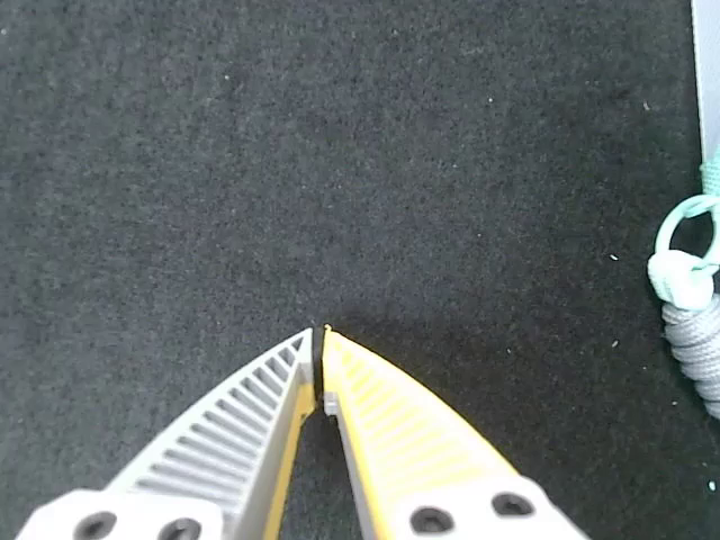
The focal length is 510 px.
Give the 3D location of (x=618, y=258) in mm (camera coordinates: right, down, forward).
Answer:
(85, -2, 161)

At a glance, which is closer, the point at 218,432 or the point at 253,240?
the point at 218,432

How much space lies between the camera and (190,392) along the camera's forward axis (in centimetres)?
15.5

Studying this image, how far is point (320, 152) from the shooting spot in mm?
161

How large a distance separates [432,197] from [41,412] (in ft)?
0.443

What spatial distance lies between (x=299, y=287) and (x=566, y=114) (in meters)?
0.101

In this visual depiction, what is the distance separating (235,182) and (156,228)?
2.8cm

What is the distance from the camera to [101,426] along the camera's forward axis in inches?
6.03

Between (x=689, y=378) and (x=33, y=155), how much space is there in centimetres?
21.2

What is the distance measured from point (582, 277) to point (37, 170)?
17.1 cm

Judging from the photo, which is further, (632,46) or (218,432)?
(632,46)

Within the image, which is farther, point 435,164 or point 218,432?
point 435,164

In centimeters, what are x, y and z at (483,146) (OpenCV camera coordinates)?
(4.3, -3.7, 16.3)

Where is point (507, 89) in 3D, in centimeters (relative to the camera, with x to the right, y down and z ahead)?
(5.1, -5.6, 16.4)

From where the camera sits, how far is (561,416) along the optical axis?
157 millimetres

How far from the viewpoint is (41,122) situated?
0.514 ft

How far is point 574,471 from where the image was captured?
156mm

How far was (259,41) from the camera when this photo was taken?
162 millimetres

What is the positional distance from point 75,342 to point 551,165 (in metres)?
0.156

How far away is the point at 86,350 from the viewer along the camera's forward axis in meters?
0.154

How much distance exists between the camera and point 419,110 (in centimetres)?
16.3
